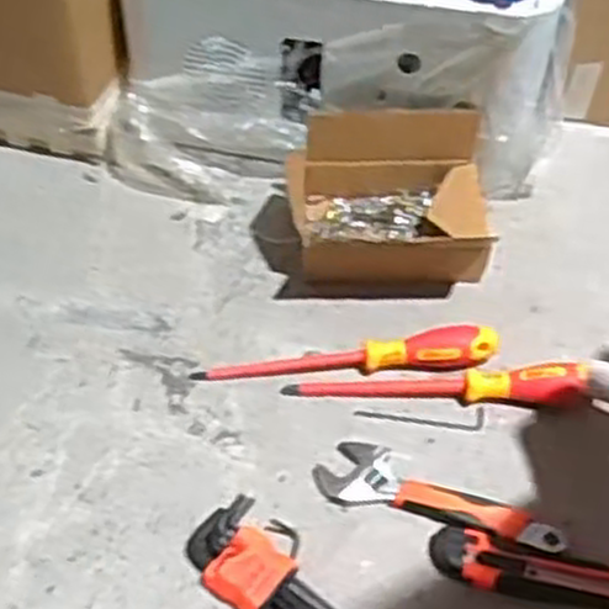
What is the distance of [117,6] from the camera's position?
0.861 metres

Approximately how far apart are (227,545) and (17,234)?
1.284 feet

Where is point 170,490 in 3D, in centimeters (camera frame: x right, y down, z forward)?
(-10.6, 14.7, 73.3)

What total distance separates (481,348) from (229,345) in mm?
212

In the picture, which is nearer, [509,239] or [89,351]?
[89,351]

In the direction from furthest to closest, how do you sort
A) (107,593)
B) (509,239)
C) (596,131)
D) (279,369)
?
(596,131), (509,239), (279,369), (107,593)

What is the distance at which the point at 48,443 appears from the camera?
0.749 meters

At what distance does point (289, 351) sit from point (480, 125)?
27.0cm

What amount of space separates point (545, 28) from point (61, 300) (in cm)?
47.4

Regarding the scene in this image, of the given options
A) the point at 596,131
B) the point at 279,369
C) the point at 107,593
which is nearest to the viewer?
the point at 107,593

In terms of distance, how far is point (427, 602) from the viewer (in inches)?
26.62

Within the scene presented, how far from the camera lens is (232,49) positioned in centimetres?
87.4

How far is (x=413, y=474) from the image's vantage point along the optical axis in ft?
2.449

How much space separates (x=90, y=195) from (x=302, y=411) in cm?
32.7

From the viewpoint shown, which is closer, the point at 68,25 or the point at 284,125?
the point at 68,25

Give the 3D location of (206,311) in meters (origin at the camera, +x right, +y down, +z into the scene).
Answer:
(-0.089, 0.006, 0.845)

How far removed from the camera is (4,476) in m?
0.728

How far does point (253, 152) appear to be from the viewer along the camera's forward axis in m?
0.949

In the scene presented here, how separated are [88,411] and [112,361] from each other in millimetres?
52

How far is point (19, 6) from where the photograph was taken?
0.823 m

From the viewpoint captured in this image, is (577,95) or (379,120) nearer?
(379,120)

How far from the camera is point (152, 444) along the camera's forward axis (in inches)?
29.74

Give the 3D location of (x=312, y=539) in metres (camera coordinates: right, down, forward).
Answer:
(0.006, 0.177, 0.705)
